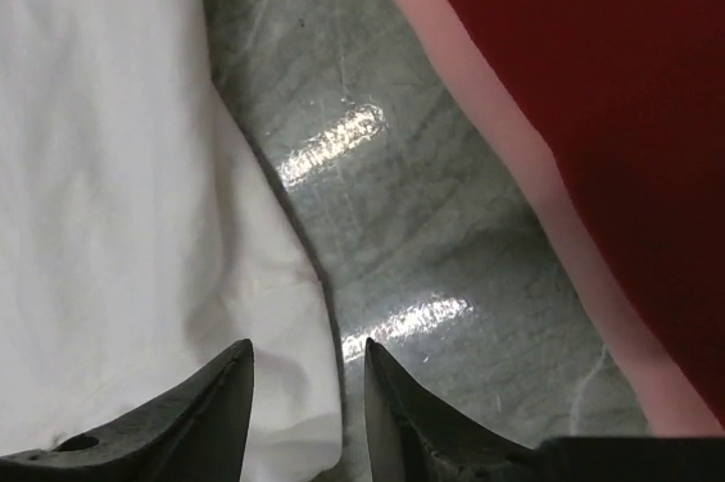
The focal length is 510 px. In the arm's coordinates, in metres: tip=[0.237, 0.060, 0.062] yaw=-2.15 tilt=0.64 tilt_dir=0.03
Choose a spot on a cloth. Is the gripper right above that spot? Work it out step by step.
Cloth: pixel (99, 236)
Going straight down, the gripper lands at: (367, 294)
Error right in the image ~ -0.133 m
Error up in the image ~ 0.011 m
Image right, in the arm's axes = (cos(yaw), sin(yaw)) = (cos(-2.15), sin(-2.15)) = (-0.547, -0.837)
Image up, in the arm's axes = (-sin(yaw), cos(yaw)) = (0.837, -0.547)
Move = error right * image right + error up * image up = -0.133 * (-0.547, -0.837) + 0.011 * (0.837, -0.547) = (0.082, 0.105) m
Goal = tip + move = (0.237, 0.060) + (0.082, 0.105) = (0.319, 0.165) m
Length of the move = sqrt(0.082**2 + 0.105**2) = 0.133 m
Lined up (within 0.02 m)? 0.133 >= 0.02, so no
